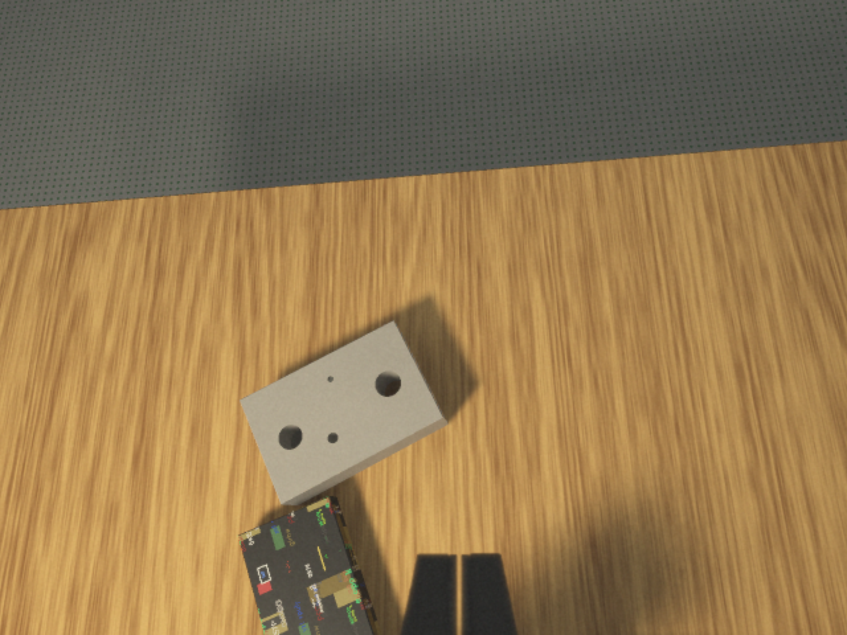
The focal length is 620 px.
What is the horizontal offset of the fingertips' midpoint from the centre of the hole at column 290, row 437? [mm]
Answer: 151
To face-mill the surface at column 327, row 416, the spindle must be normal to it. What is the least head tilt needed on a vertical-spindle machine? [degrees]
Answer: 0
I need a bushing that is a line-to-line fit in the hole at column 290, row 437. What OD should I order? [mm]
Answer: 16
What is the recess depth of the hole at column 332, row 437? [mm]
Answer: 9
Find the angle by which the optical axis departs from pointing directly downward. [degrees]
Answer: 20
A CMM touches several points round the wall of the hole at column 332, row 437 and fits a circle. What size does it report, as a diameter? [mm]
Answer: 7
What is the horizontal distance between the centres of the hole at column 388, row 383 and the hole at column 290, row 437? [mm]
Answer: 72
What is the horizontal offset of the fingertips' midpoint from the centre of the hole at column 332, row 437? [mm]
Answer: 126
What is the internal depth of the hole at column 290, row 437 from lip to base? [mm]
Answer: 23
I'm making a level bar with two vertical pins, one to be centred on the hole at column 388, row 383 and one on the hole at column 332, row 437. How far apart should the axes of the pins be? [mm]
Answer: 50
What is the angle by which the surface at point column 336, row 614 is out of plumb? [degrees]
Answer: 90
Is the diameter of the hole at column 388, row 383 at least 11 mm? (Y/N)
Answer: Y
